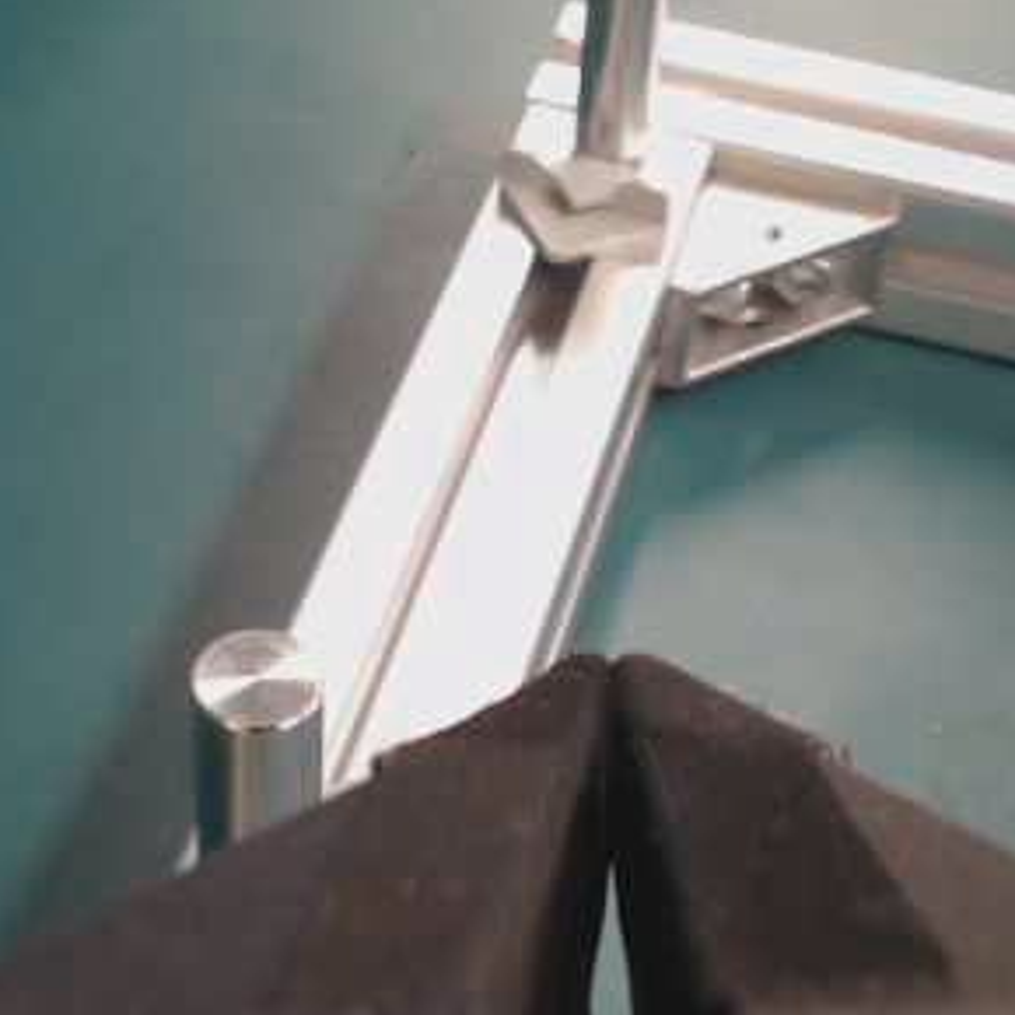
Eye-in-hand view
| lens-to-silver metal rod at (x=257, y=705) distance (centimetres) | 19.7 |
